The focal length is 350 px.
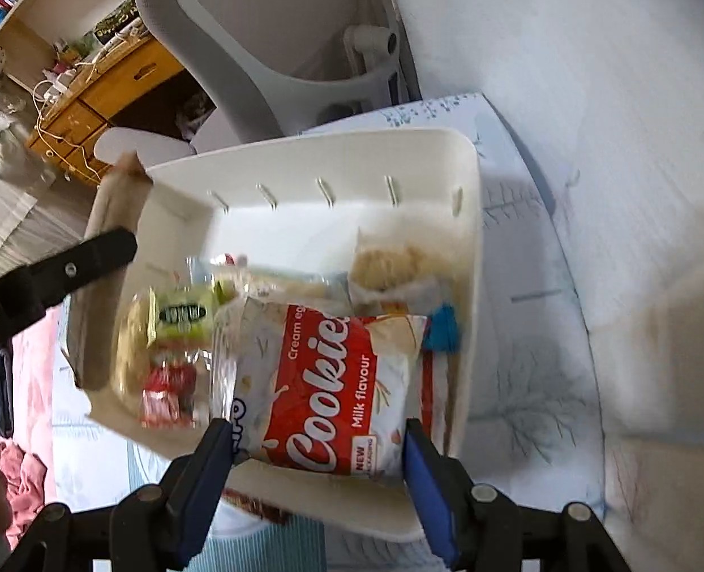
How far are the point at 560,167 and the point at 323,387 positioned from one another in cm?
26.9

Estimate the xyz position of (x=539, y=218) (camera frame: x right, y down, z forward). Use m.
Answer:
(0.158, -0.061, 0.259)

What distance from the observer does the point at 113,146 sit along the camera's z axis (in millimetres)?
426

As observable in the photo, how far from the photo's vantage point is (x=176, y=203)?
0.335 meters

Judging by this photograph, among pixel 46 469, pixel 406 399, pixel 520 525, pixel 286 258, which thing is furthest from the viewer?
pixel 46 469

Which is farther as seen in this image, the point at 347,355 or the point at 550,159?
the point at 550,159

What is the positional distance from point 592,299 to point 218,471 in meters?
0.251

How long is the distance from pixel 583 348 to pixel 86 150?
1.424m

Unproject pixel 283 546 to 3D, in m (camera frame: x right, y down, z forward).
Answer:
(-0.050, 0.207, 0.216)

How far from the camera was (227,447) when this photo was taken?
0.094 meters

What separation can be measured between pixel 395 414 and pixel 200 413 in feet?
0.553

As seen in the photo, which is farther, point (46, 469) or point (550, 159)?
point (46, 469)

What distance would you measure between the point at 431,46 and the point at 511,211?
0.220 metres

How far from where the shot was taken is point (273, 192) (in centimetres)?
30.9

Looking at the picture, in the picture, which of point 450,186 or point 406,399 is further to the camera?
point 450,186

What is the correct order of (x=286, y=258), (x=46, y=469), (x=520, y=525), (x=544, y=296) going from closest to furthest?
1. (x=520, y=525)
2. (x=544, y=296)
3. (x=286, y=258)
4. (x=46, y=469)

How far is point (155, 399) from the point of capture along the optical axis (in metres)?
0.212

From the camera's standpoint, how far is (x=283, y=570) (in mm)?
208

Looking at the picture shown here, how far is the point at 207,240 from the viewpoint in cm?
35.1

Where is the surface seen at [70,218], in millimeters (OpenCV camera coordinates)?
(-1153, -336, 1081)

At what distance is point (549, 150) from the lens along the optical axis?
258 mm

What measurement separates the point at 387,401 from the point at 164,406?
0.599ft

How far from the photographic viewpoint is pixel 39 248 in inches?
45.42
